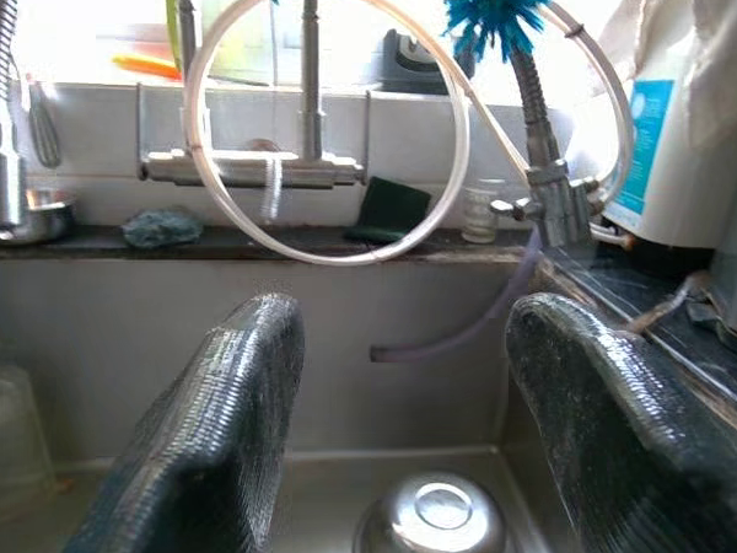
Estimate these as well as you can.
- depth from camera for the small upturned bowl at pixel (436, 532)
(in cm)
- 38.7 cm
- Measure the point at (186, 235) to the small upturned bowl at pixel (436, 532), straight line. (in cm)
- 32.3 cm
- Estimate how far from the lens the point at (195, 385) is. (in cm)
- 6.4 cm
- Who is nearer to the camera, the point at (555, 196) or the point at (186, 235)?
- the point at (555, 196)
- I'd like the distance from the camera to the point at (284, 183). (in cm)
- 41.7 cm
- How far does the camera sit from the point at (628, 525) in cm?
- 6.2 cm
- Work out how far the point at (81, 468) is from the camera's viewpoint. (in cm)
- 47.8 cm
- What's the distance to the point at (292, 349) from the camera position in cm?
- 9.4 cm
